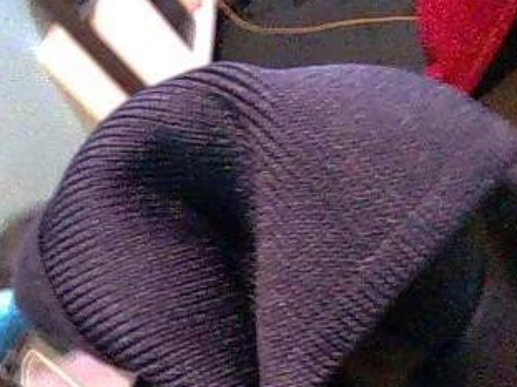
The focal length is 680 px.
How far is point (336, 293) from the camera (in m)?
0.069
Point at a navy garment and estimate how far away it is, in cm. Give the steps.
Position in the image: (238, 225)
Edge pixels: (77, 156), (362, 337)
Span in the image = sqrt((362 - 77)**2 + (337 - 156)**2) = 338 px
Actual span ~ 3.8 cm
Depth = focal length * actual span / span in the image = 680 * 3.8 / 338 = 7.6 cm
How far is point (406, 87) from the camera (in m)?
0.078
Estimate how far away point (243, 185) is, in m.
0.075
